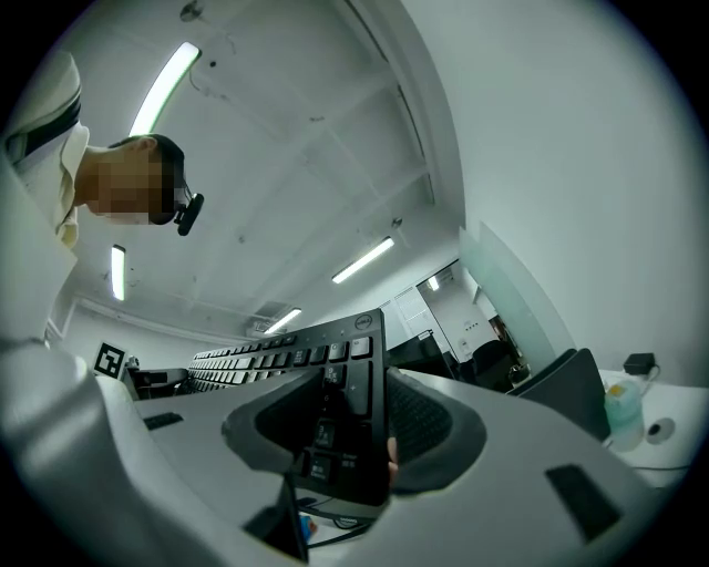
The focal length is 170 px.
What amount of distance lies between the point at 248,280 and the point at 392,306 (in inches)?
110.78

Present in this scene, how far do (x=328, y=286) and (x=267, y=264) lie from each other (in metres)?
1.455

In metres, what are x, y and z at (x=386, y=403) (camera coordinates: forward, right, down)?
(0.095, 0.022, 0.077)

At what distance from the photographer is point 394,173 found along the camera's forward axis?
2438 millimetres

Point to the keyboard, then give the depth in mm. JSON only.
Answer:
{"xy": [266, 361], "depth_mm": 140}

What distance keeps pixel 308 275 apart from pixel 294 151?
93.63 inches

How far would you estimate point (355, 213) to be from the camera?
270.3cm

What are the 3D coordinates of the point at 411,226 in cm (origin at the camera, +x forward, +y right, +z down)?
(320.5, 120.8, -122.7)

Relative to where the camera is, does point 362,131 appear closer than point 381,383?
No

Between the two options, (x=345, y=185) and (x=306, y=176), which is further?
(x=345, y=185)

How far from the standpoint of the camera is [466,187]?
1.604 metres

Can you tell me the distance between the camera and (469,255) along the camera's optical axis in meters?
2.279

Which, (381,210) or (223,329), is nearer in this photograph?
(381,210)

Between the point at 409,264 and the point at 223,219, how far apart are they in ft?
10.219

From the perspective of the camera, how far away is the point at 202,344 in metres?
2.916

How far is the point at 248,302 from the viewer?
346.8 cm

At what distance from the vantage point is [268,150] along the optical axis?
4.920 feet

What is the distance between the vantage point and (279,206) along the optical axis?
2.173 meters
